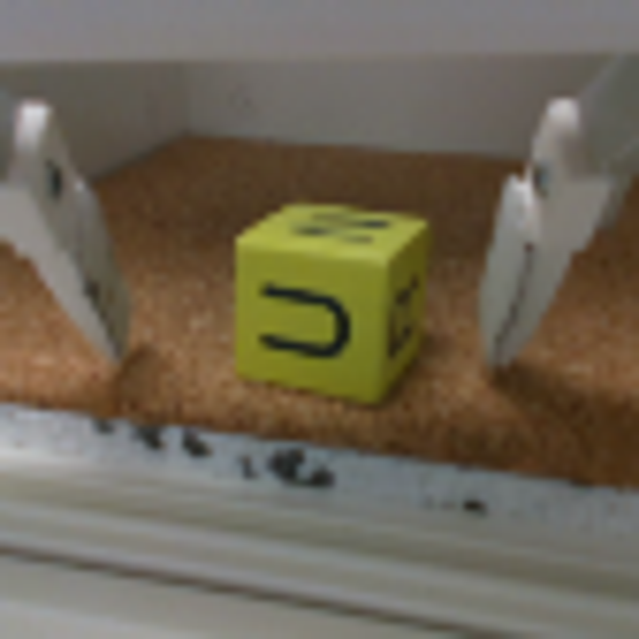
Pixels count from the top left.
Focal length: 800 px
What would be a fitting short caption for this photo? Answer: Lettered cube between gripper fingers
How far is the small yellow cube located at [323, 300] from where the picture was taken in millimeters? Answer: 154
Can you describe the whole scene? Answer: A yellow-green cube with dark letters sits on a brown, cork-like surface between two pale gripper fingers. White walls rise behind it, and a white edge with dark chipped spots runs along the front.
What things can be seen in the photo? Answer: Lettered cube, gripper fingers, cork-like surface, white edge
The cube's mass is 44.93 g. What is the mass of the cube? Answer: 44.93 g
